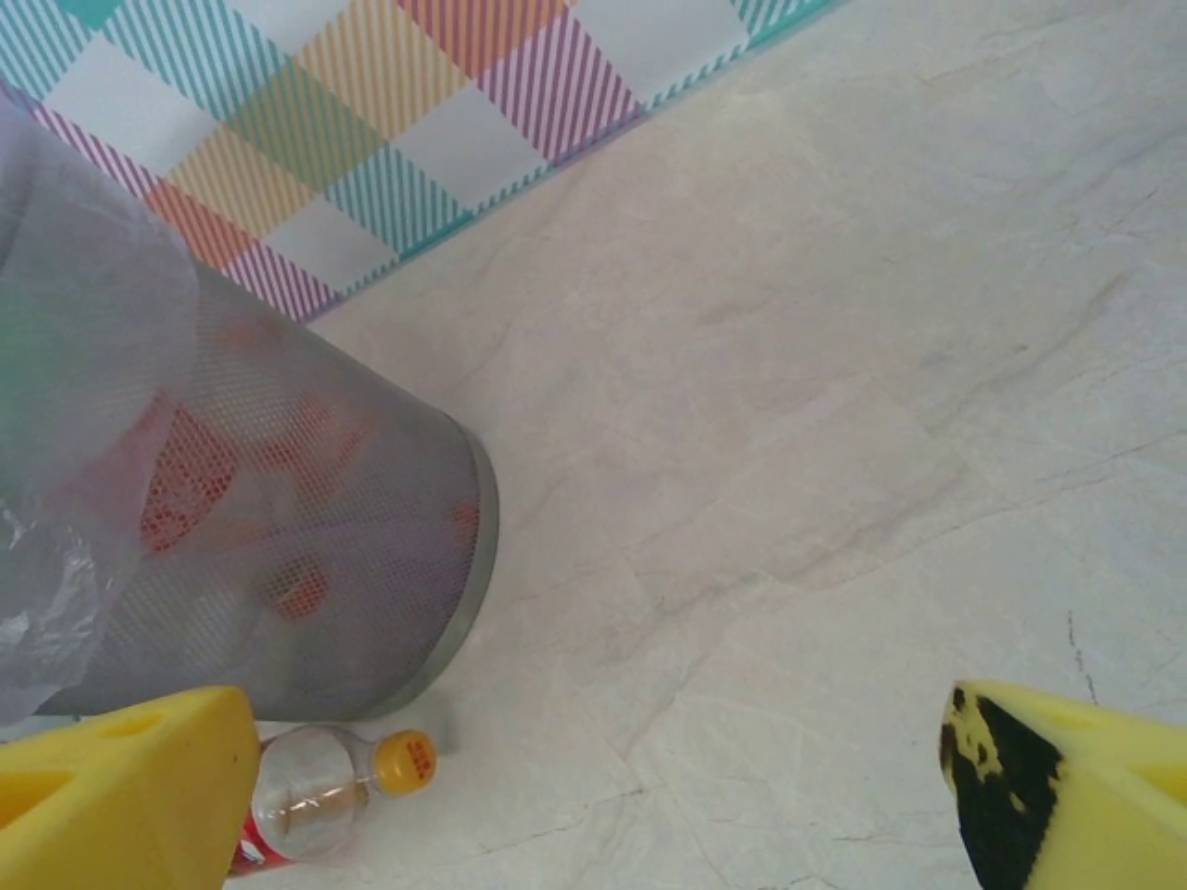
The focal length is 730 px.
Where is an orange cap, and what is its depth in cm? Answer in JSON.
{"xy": [405, 755], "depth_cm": 36.7}
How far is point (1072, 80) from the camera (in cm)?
33.1
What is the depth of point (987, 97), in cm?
35.5
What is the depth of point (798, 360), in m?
0.365
